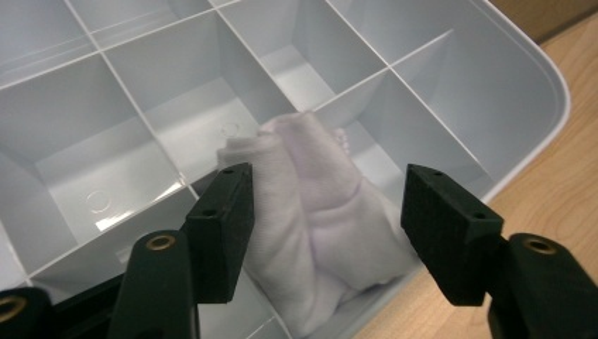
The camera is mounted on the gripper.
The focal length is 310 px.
Q1. Where along the depth axis is the point at (243,112), counting from the camera?
(1) 209.5 centimeters (2) 103.5 centimeters (3) 51.1 centimeters (4) 25.2 centimeters
A1. 4

Q2. Give an estimate of the distance between the point at (243,112) and the point at (323,89).
(1) 4.0 centimeters (2) 2.0 centimeters (3) 7.7 centimeters
A2. 3

Q3. Estimate how far from the lens the point at (323,89) is.
(1) 27.8 centimeters (2) 17.3 centimeters
A3. 1

Q4. depth from camera for the point at (299,86)
(1) 27.5 centimeters (2) 19.3 centimeters (3) 39.2 centimeters
A4. 1

